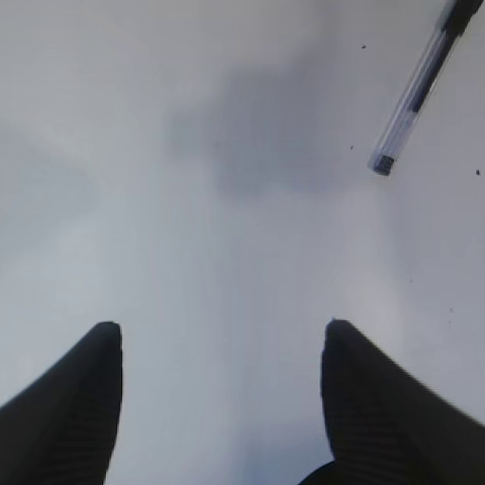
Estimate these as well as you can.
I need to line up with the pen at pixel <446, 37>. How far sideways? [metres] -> 0.120 metres to the right
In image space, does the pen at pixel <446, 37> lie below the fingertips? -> No
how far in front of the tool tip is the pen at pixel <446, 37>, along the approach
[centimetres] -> Around 18.5 centimetres
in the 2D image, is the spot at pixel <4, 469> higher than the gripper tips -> No
